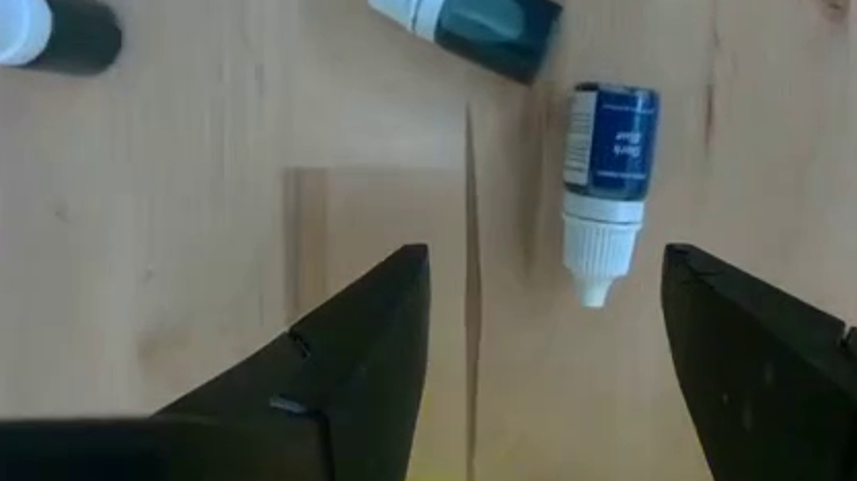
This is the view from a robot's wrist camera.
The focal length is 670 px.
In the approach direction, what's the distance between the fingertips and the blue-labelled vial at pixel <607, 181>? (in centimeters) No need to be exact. 3
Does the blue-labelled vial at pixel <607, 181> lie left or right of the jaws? right
